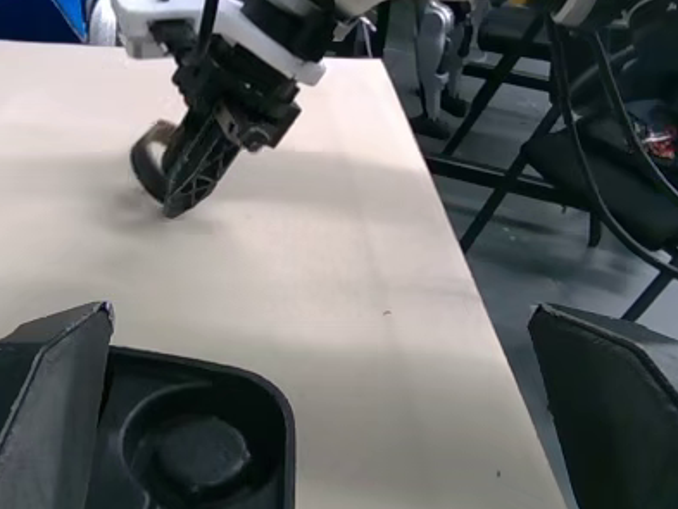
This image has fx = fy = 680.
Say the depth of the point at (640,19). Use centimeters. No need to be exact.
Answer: Depth: 30 centimeters.
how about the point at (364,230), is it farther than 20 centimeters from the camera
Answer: Yes.
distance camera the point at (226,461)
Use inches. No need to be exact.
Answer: The camera is 9 inches from the point at (226,461).
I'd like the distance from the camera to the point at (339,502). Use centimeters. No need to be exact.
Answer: Around 25 centimeters.
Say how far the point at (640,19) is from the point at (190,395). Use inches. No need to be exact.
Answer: Just about 9 inches.
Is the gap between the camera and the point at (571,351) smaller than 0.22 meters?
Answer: Yes.
